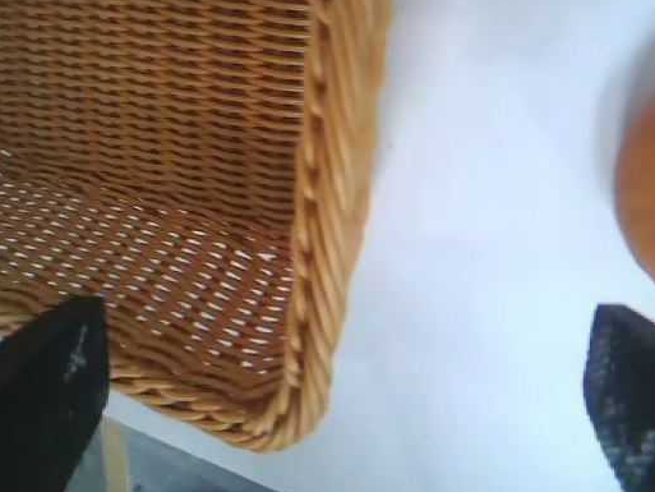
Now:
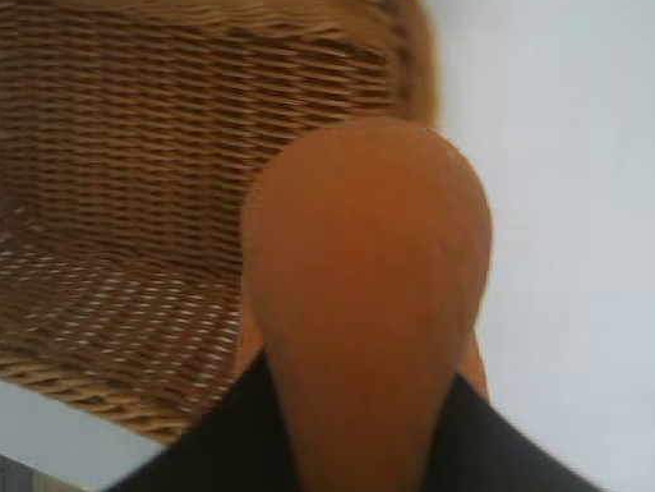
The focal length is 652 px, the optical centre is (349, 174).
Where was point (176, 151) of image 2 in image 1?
[131, 68]
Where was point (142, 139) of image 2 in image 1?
[96, 56]
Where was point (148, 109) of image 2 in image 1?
[100, 21]
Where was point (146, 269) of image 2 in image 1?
[106, 195]
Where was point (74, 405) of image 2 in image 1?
hidden
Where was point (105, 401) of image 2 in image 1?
hidden
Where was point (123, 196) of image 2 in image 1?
[81, 118]
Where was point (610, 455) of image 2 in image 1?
hidden
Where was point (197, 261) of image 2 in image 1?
[159, 188]
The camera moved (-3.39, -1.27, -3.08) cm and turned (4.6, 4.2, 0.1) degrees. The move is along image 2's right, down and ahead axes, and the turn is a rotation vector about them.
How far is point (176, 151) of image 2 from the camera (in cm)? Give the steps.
In image 1: (131, 68)
Lens distortion: small
Without the rotation = (131, 68) rotated by (-4.6, -4.2, -0.1) degrees = (79, 119)
Parallax in x = 79 − 176 = -97 px
Pixels from centre = 79 − 349 = -270 px
Depth = (focal length × move right − pixels from centre × move ahead) / parallax = (652 × (-3.39) − (-270) × (-3.08)) / (-97) = (-2210.28 − 831.6) / (-97) = -3041.88 / (-97) = 31.4 cm
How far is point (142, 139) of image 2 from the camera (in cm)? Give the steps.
In image 1: (96, 56)
Lens distortion: small
Without the rotation = (96, 56) rotated by (-4.6, -4.2, -0.1) degrees = (42, 107)
Parallax in x = 42 − 142 = -100 px
Pixels from centre = 42 − 349 = -307 px
Depth = (focal length × move right − pixels from centre × move ahead) / parallax = (652 × (-3.39) − (-307) × (-3.08)) / (-100) = (-2210.28 − 945.56) / (-100) = -3155.84 / (-100) = 31.6 cm
